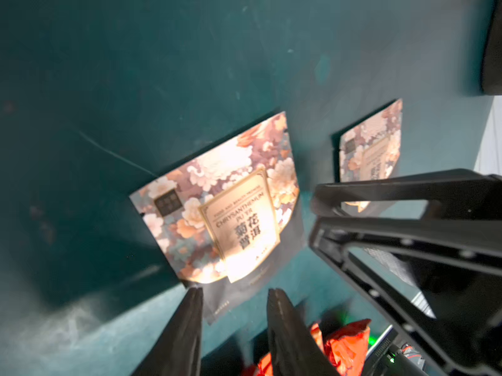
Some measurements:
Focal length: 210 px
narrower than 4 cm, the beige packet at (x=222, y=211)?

nope

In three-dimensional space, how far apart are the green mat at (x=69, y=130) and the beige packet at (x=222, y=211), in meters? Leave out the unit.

0.065

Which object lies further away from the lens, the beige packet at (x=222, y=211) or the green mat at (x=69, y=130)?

beige packet

